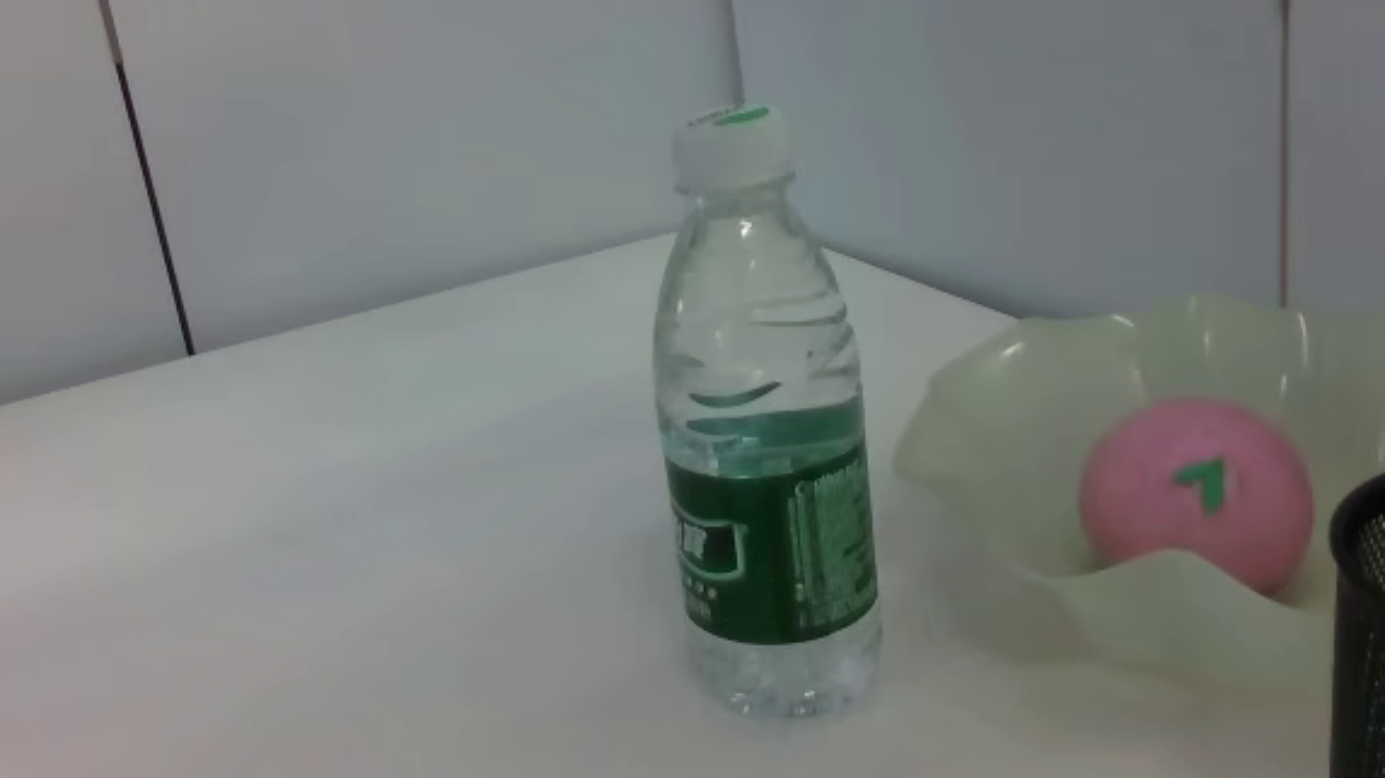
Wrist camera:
- true width of the bottle located at (769, 438): 58 mm
- the bottle located at (769, 438) range from camera: 403 mm
